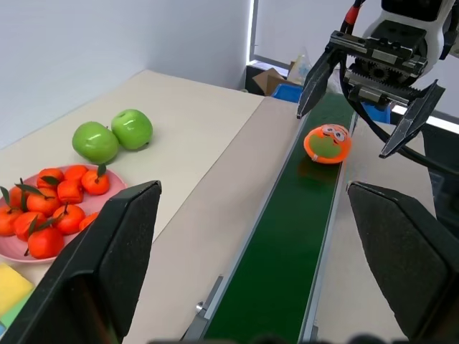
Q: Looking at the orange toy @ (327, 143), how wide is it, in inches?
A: I'd put it at 2.6 inches.
